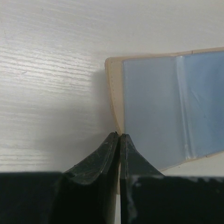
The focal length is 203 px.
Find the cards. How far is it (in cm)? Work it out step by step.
Position in the image: (212, 103)
Endpoints: (186, 52), (196, 159)
Apparent size = sqrt((196 - 186)^2 + (159 - 52)^2) = 107 px
Actual size: about 10.1 cm
Distance from the camera = focal length * actual size / apparent size = 203 * 10.1 / 107 = 19.2 cm
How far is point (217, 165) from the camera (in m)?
0.211
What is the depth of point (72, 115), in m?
0.164
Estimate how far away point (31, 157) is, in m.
0.157
